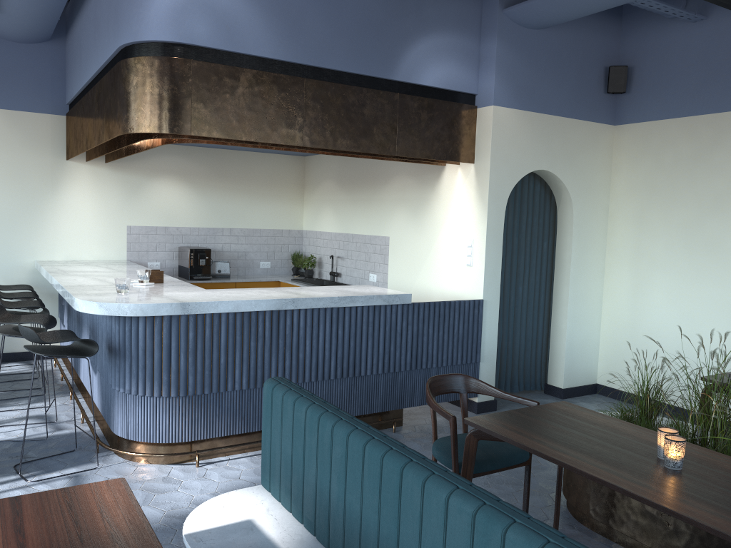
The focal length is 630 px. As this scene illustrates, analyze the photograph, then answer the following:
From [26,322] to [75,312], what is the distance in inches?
53.7

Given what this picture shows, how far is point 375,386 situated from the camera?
4999 millimetres

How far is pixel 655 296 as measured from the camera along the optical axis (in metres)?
5.86

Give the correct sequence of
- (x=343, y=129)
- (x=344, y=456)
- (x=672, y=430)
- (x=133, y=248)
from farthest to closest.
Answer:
(x=133, y=248), (x=343, y=129), (x=672, y=430), (x=344, y=456)

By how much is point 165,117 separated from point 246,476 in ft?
7.93

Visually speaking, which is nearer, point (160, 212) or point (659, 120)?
point (659, 120)

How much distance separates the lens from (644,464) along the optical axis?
2.51 meters

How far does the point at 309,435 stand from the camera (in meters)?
2.46

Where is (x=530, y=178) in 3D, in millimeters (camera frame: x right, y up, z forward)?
(1594, 926, 6107)

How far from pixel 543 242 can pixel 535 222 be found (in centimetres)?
24

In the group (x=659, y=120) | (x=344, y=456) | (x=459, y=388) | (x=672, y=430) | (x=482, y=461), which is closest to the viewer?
(x=344, y=456)

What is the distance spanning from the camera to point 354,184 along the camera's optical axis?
24.1 ft

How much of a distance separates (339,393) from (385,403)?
45 centimetres

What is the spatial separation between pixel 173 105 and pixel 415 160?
2.15m

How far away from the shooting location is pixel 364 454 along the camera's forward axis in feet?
6.97

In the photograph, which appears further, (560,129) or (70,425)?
(560,129)

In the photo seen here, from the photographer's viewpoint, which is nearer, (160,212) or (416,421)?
(416,421)

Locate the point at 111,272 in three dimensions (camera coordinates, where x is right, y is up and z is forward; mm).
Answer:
(-2366, 17, 5886)

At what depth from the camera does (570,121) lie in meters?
5.88

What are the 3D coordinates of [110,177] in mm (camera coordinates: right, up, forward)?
(-2902, 1100, 7199)

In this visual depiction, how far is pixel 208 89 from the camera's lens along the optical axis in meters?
4.30

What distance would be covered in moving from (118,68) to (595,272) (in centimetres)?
462

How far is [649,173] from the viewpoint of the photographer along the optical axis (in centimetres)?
590
